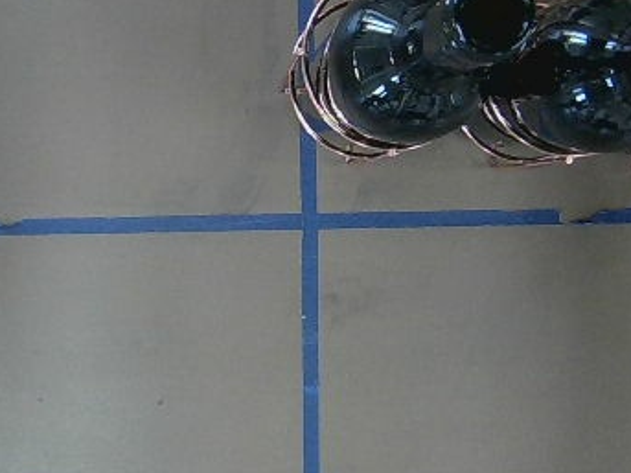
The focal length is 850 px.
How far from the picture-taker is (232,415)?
51.7cm

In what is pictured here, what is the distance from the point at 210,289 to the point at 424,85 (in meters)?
0.215

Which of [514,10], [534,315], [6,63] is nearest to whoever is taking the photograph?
[514,10]

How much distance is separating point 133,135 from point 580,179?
274 mm

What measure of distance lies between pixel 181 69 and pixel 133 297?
14.1 cm

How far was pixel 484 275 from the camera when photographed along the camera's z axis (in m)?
0.533

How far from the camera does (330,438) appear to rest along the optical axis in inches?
20.67

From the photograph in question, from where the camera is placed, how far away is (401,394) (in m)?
0.529

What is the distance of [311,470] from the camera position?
524 millimetres

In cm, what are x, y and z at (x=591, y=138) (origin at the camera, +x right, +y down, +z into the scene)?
(11.8, -4.2, 37.7)

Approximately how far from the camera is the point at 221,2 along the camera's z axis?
509 mm

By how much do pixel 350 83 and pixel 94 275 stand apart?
0.731 feet

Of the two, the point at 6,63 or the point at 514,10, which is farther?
the point at 6,63

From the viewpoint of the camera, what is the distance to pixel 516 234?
0.535 metres

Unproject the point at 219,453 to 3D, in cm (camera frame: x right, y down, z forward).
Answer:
(-5.9, 13.3, 51.7)

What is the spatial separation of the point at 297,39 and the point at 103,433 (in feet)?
0.873

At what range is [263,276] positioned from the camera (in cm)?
51.7

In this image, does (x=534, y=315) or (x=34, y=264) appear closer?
(x=34, y=264)

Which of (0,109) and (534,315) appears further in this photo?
(534,315)

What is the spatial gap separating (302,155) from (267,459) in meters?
0.187

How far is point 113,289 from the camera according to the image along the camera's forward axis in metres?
0.506

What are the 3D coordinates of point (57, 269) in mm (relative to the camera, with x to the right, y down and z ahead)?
(-155, 20, 502)

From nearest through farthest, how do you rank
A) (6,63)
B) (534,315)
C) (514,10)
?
(514,10) → (6,63) → (534,315)
